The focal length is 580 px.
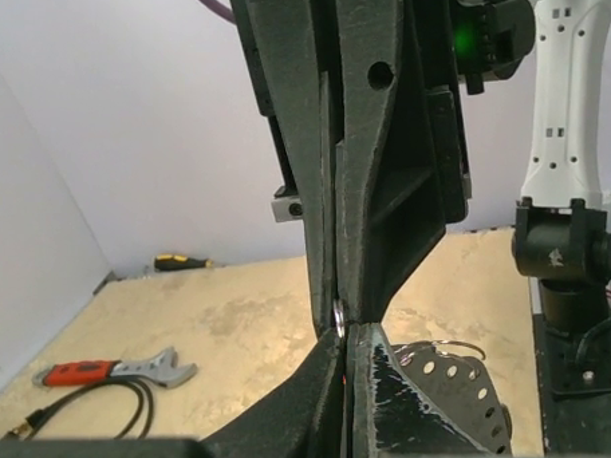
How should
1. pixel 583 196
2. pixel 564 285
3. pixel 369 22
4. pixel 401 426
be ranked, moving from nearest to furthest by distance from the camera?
pixel 401 426 < pixel 369 22 < pixel 583 196 < pixel 564 285

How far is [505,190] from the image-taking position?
81.1 cm

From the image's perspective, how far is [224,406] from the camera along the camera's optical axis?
25.55 inches

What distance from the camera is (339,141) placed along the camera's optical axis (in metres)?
0.17

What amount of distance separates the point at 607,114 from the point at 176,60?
60.5 centimetres

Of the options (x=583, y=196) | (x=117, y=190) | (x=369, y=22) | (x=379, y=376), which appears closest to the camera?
(x=379, y=376)

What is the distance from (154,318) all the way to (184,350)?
12.7cm

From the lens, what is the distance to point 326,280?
153mm

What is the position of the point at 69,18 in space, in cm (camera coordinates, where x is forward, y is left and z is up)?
(87.9, 33.3, 30.2)

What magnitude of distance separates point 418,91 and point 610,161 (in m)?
0.68

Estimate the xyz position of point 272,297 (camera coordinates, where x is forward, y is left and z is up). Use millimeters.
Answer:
(822, 43, -97)

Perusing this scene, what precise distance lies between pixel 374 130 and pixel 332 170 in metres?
0.02

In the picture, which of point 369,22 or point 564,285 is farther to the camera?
point 564,285

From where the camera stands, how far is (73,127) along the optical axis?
0.98 m

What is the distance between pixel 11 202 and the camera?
3.081 feet

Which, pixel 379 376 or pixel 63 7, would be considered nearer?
pixel 379 376

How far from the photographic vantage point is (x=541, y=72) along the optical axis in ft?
1.58

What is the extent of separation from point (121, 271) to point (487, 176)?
690 millimetres

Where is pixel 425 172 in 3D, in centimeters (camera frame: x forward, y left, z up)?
(18.8, -4.0, 1.9)

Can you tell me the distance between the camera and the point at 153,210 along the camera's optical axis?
102.2cm

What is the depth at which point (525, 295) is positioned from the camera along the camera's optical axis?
644 millimetres

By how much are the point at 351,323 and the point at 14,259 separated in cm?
89.9

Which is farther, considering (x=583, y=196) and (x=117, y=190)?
(x=117, y=190)
